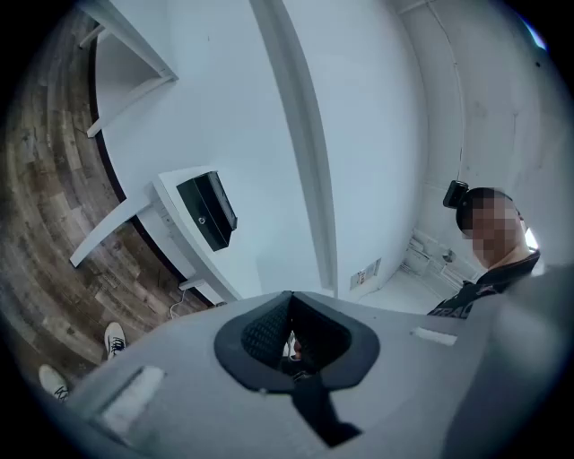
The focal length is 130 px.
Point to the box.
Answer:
(208, 211)

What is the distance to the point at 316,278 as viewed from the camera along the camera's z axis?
148.0 cm

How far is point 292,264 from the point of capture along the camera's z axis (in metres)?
1.25

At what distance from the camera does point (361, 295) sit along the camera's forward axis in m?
2.03

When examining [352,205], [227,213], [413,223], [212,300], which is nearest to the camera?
[227,213]

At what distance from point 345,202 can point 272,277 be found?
0.92 m

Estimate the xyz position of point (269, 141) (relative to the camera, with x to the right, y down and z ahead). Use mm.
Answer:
(-117, -544, 752)

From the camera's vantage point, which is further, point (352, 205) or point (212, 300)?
point (212, 300)

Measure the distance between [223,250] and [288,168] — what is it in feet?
2.19

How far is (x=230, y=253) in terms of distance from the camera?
22.10 inches

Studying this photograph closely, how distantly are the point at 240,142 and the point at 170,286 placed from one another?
1201 millimetres

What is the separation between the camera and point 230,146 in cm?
69.5

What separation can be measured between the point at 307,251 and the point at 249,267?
0.60m

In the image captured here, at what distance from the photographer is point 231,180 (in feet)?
2.57

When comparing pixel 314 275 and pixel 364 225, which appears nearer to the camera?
pixel 364 225

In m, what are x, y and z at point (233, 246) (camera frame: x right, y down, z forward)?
(-0.277, 0.090, 0.654)

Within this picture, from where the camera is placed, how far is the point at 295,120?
73.5 cm

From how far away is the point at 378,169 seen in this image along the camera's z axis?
3.131 ft
